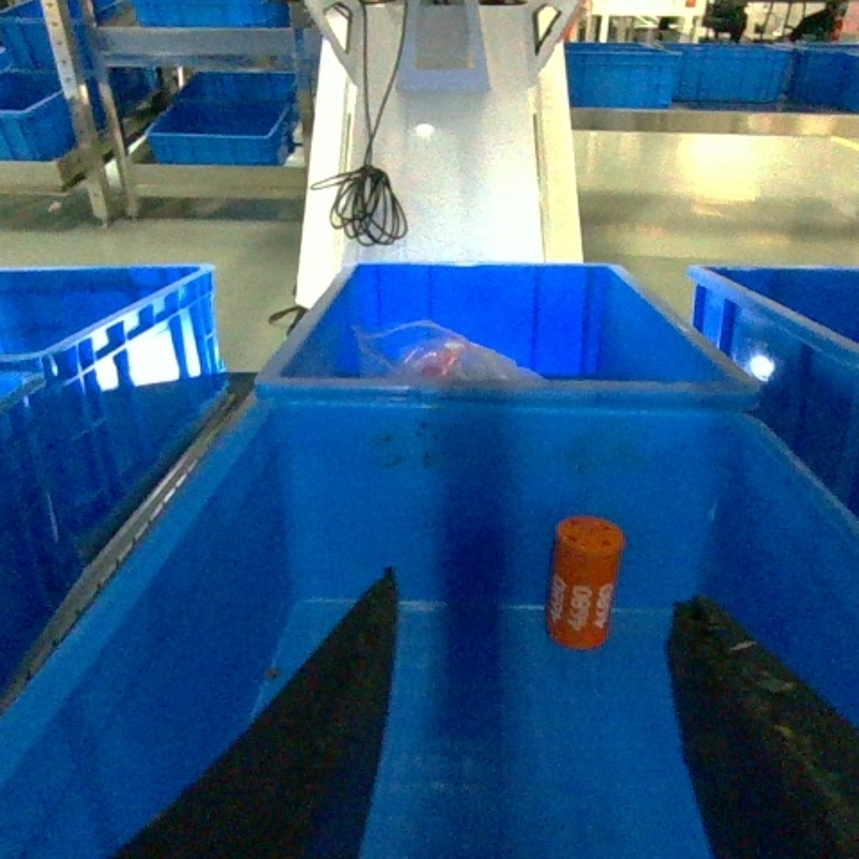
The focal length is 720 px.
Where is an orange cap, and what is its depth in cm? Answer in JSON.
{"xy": [587, 541], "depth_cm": 46.2}
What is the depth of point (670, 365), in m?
0.64
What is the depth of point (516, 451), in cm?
47.7
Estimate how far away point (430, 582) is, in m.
0.52
